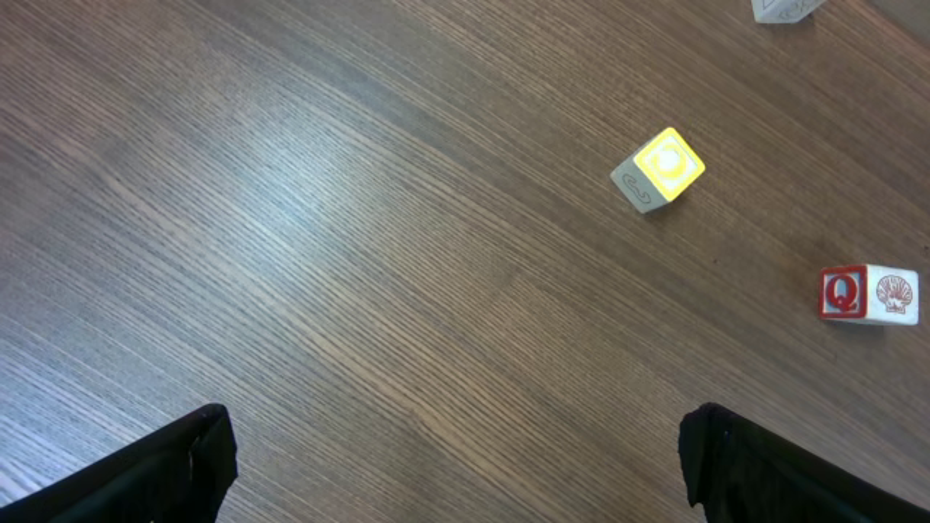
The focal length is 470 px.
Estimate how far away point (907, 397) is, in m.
0.28
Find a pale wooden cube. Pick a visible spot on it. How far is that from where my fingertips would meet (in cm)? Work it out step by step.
Where the fingertips would meet: pixel (462, 429), depth ≈ 9.5 cm
Pale wooden cube: pixel (869, 292), depth ≈ 24.9 cm
Forward = object depth − fingertip depth = 24.9 − 9.5 = 15.4 cm
Right of the fingertips ≈ 21.6 cm
Down from the fingertips ≈ -1.8 cm
Straight-line distance = √(forward² + right² + down²) = √(15.4² + 21.6² + (-1.8)²) = 26.6 cm
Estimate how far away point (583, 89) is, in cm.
27.8
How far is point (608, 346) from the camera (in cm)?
26.0
